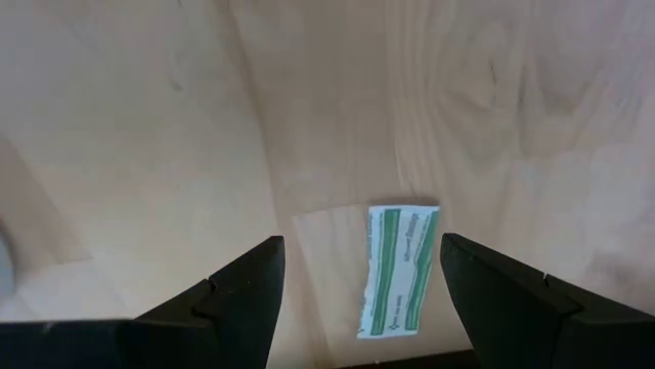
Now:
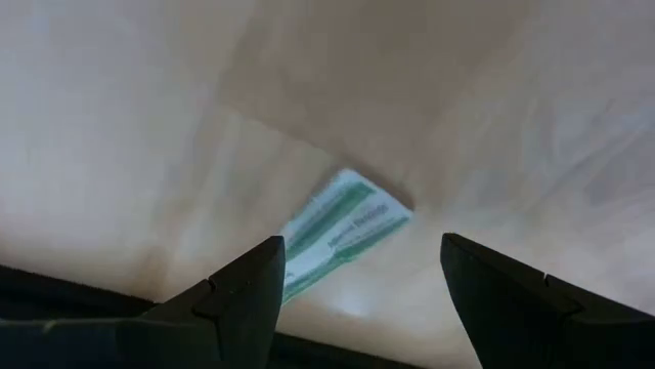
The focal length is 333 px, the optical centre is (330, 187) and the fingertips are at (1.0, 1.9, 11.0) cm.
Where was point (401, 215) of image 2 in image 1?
[431, 211]
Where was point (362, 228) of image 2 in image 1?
[415, 235]
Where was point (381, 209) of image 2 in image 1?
[414, 216]
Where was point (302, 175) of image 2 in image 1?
[351, 227]
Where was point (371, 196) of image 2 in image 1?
[402, 212]
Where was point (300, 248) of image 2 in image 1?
[388, 274]
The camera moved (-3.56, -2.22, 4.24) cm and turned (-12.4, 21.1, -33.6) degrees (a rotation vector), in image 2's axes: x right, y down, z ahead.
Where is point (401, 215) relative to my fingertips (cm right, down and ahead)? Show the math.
Match in image 1: (431, 211)
Lens distortion: small
With the camera's turn undone = (431, 211) rotated by (12.4, -21.1, 33.6) degrees = (303, 158)
Parallax in x = 303 − 401 = -98 px
Pixels from centre = 303 − 330 = -27 px
Depth = (focal length × move right − pixels from centre × move ahead) / parallax = (333 × (-3.56) − (-27) × 4.24) / (-98) = (-1185.48 − (-114.48)) / (-98) = -1071 / (-98) = 10.9 cm
Right of the camera = (x − centre x) × depth / focal length = (401 − 330) × 10.9 / 333 = 2.3 cm
Down from the camera = (y − centre y) × depth / focal length = (215 − 187) × 10.9 / 333 = 0.9 cm
Offset = (right, down, depth) − fingertips = (2.3, 0.9, 10.9) − (1.0, 1.9, 11.0) = (1.3, -1.0, -0.1) cm
Between the fingers? yes
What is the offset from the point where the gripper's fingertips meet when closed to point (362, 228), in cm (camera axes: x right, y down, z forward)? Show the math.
Match in image 1: (415, 235)
Lens distortion: small
With the camera's turn undone = (415, 235) rotated by (12.4, -21.1, 33.6) degrees = (277, 169)
Parallax in x = 277 − 362 = -85 px
Pixels from centre = 277 − 330 = -53 px
Depth = (focal length × move right − pixels from centre × move ahead) / parallax = (333 × (-3.56) − (-53) × 4.24) / (-85) = (-1185.48 − (-224.72)) / (-85) = -960.76 / (-85) = 11.3 cm
Right of the camera = (x − centre x) × depth / focal length = (362 − 330) × 11.3 / 333 = 1.1 cm
Down from the camera = (y − centre y) × depth / focal length = (228 − 187) × 11.3 / 333 = 1.4 cm
Offset = (right, down, depth) − fingertips = (1.1, 1.4, 11.3) − (1.0, 1.9, 11.0) = (0.1, -0.5, 0.3) cm
Between the fingers? maybe
